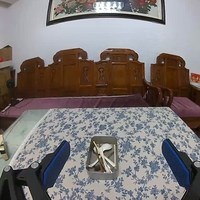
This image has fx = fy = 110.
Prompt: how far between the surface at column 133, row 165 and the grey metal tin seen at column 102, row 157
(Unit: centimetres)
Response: 13.6

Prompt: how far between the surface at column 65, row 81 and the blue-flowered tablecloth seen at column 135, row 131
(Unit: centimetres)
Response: 128.0

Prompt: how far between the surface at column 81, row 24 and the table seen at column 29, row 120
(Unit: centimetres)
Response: 141.7

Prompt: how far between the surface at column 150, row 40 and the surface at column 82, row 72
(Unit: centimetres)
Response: 109.7

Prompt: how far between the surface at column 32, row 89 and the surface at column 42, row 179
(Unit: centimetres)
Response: 193.5

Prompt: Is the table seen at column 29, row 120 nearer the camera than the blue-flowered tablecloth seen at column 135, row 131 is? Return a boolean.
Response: False

